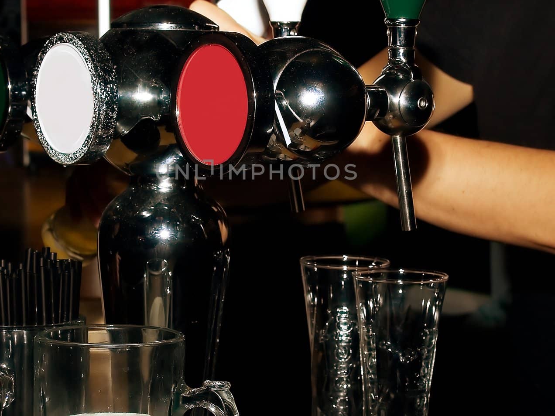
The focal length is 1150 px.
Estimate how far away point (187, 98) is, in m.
0.683
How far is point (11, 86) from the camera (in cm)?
74.1
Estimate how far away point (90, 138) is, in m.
0.690
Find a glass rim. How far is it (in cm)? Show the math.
Position in the image: (110, 327)
Edges: (35, 336), (183, 336)
Span in the image = 183 - 35 = 148 px
Actual span ≈ 8.5 cm
Depth = focal length · actual span / span in the image = 1150 · 8.5 / 148 = 66.0 cm
